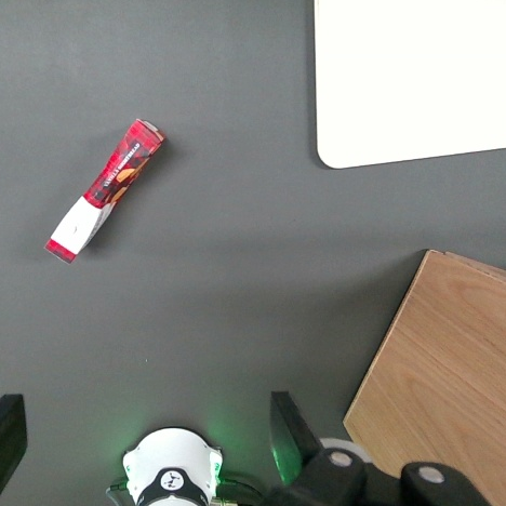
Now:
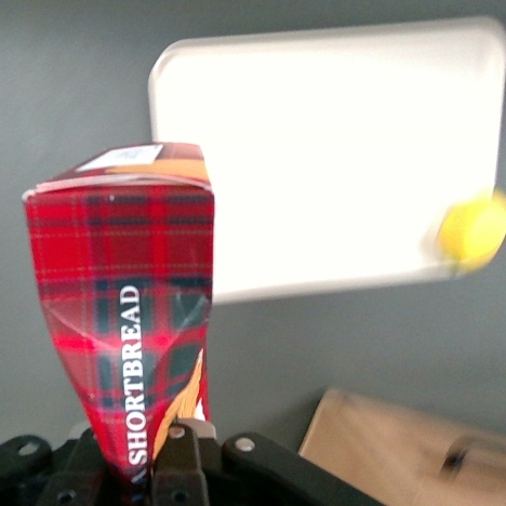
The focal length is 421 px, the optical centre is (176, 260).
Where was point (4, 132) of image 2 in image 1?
[204, 35]
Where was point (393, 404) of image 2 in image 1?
[487, 255]
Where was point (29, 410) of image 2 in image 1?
[207, 254]
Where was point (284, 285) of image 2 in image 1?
[406, 154]
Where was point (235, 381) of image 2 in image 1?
[361, 233]
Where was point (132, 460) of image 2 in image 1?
moved
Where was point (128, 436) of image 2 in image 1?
moved
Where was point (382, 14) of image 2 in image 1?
out of view
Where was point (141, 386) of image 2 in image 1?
moved
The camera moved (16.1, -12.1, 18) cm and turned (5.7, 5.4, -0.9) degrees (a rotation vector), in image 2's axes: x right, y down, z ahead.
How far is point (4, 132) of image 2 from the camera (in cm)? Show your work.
Match in image 1: (204, 35)
Lens distortion: small
Corrected for the turn = (204, 35) rotated by (-5.7, -5.4, 0.9) degrees = (167, 87)
Parallax in x = 167 - 4 = 163 px
Pixels from centre = 167 - 176 = -9 px
Depth = (focal length * move right - pixels from centre * move ahead) / parallax = (421 * 16.1 - (-9) * 18) / 163 = (6778.1 - (-162)) / 163 = 6940.1 / 163 = 42.6 cm
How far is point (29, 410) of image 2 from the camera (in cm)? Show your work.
Match in image 1: (207, 254)
Lens distortion: small
Corrected for the turn = (207, 254) rotated by (-5.7, -5.4, 0.9) degrees = (167, 296)
Parallax in x = 167 - 29 = 138 px
Pixels from centre = 167 - 176 = -9 px
Depth = (focal length * move right - pixels from centre * move ahead) / parallax = (421 * 16.1 - (-9) * 18) / 138 = (6778.1 - (-162)) / 138 = 6940.1 / 138 = 50.3 cm
